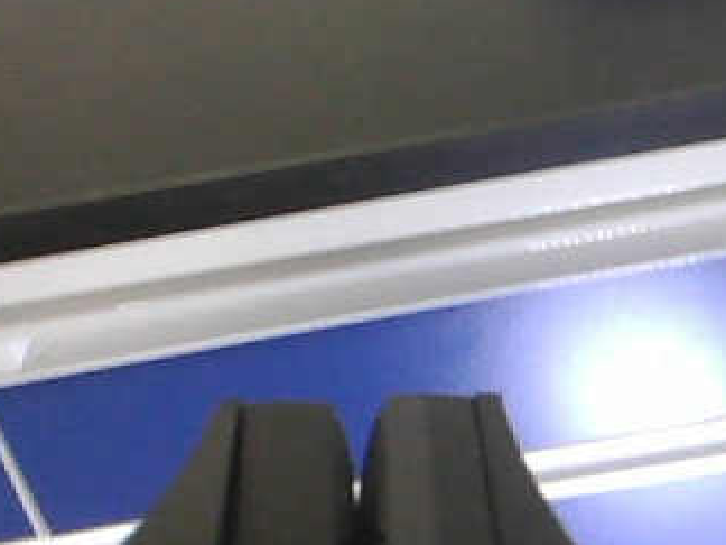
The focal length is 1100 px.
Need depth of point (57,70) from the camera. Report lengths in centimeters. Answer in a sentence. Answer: The distance between the camera and point (57,70) comes out to 47.0 cm.
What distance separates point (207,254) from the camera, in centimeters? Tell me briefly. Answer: The camera depth at point (207,254) is 44.8 cm.
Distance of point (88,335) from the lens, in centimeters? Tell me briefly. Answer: Point (88,335) is at a depth of 47.2 cm.
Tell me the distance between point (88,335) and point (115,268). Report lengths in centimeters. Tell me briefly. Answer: The 3D distance between point (88,335) and point (115,268) comes to 4.1 cm.
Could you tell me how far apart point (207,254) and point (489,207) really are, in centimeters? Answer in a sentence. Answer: The actual distance between point (207,254) and point (489,207) is close to 11.5 cm.
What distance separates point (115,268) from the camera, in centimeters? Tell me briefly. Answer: Point (115,268) lies at roughly 44.7 cm from the camera.
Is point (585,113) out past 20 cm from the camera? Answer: yep
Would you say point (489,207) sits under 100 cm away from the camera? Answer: yep
